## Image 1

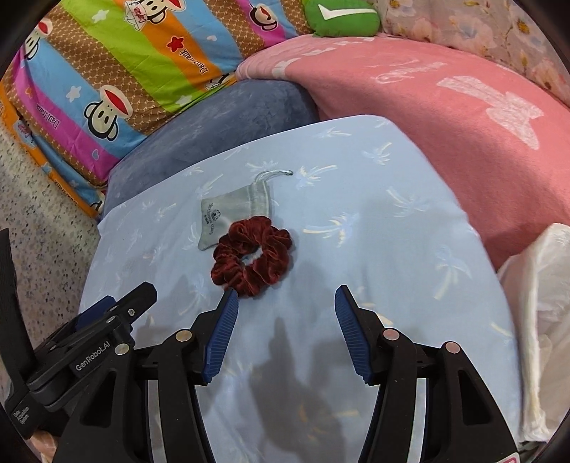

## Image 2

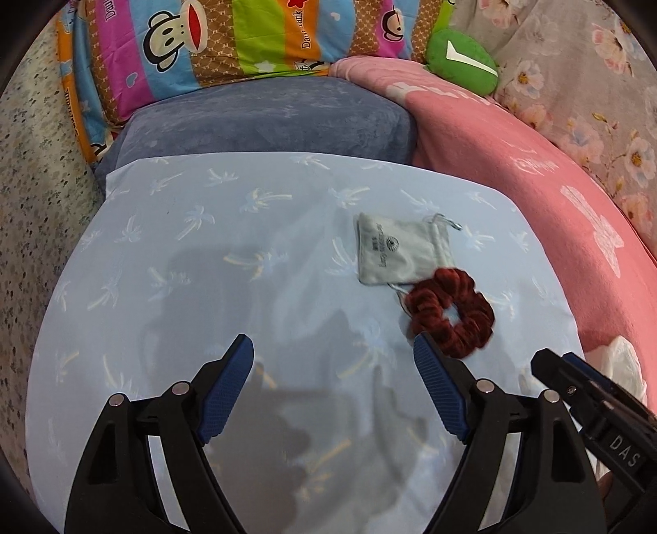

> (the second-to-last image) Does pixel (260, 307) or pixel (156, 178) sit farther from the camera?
Pixel (156, 178).
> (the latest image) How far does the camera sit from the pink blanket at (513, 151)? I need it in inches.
Roughly 14.8 inches.
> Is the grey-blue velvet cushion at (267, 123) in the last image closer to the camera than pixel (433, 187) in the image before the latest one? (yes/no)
No.
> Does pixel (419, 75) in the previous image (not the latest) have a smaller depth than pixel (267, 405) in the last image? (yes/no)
No.
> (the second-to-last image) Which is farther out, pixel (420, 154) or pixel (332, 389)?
Pixel (420, 154).
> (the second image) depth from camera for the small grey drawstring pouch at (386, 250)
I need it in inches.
Roughly 8.9 inches.
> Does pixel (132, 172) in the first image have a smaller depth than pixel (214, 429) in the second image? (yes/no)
No.
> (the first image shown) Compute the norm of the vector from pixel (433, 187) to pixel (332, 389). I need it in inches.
Roughly 8.9 inches.
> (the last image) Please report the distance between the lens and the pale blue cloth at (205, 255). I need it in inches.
Roughly 8.4 inches.
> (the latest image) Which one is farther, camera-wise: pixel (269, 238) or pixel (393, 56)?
Pixel (393, 56).
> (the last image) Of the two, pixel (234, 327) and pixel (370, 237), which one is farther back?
Pixel (370, 237).
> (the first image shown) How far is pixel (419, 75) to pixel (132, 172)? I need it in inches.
Roughly 29.7 inches.
